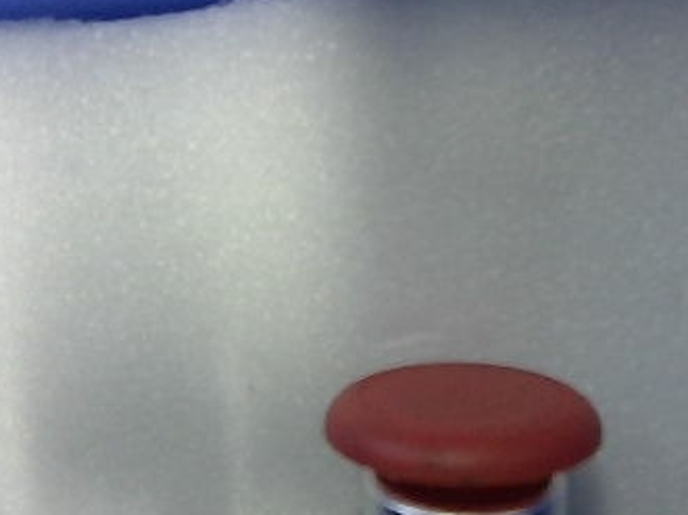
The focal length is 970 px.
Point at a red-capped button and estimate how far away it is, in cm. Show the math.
Position in the image: (480, 436)
Endpoints: (325, 424), (600, 445)
Span in the image = sqrt((600 - 325)**2 + (445 - 424)**2) = 276 px
True span ~ 3.8 cm
Distance from the camera = focal length * true span / span in the image = 970 * 3.8 / 276 = 13.4 cm
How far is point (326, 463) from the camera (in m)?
0.157
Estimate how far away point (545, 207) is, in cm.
15.2
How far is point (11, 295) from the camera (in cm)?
15.5
